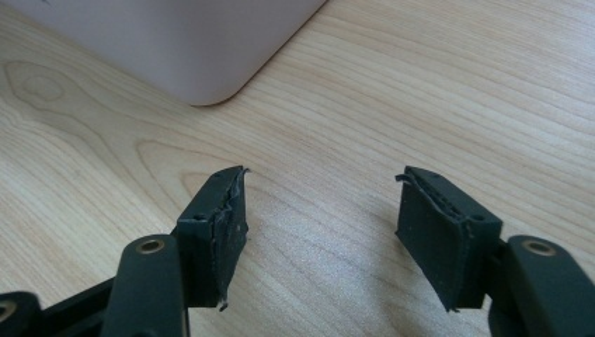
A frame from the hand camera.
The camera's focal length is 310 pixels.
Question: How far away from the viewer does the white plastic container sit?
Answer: 11.2 cm

